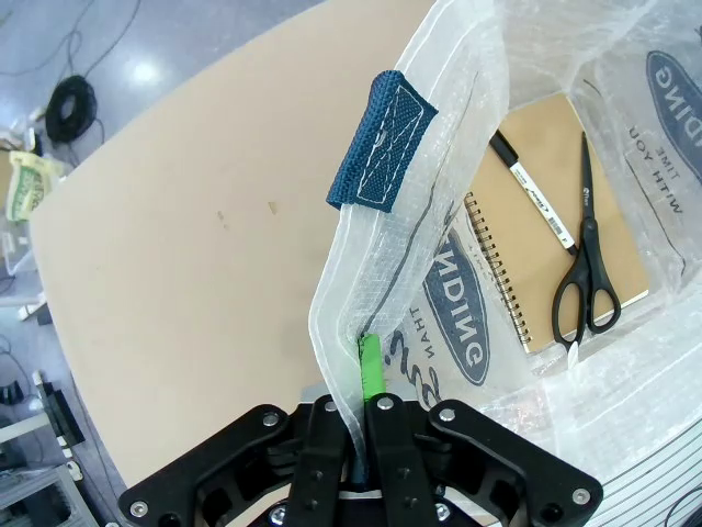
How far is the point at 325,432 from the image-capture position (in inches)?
3.85

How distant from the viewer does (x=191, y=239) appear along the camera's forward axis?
1.318 ft

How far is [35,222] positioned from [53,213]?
1.96 inches

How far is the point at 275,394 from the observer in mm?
387

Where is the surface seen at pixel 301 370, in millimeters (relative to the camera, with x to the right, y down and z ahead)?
(-48, 100, 381)

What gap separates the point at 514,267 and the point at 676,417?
10.45 inches

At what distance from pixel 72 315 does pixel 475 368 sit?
495 millimetres

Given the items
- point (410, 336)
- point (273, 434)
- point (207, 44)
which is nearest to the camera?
point (273, 434)

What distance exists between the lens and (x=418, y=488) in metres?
0.075

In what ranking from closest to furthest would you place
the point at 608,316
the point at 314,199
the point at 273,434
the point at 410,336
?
1. the point at 273,434
2. the point at 410,336
3. the point at 608,316
4. the point at 314,199

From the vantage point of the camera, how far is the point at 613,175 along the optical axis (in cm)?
30.4

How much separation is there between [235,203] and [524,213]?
0.277m

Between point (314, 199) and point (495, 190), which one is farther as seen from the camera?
point (314, 199)

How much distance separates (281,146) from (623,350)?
0.392m

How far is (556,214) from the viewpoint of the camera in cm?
31.0

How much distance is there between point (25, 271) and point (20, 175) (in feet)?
1.950

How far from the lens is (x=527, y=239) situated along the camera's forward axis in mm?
316

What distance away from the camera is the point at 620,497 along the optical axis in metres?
0.318

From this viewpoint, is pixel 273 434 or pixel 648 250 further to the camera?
pixel 648 250

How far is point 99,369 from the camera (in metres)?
0.433

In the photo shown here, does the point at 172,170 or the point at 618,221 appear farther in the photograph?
the point at 172,170

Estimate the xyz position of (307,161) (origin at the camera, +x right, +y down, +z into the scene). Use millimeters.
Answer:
(-41, -103, 376)

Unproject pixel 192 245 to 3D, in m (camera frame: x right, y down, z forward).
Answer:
(-0.168, -0.025, 0.401)
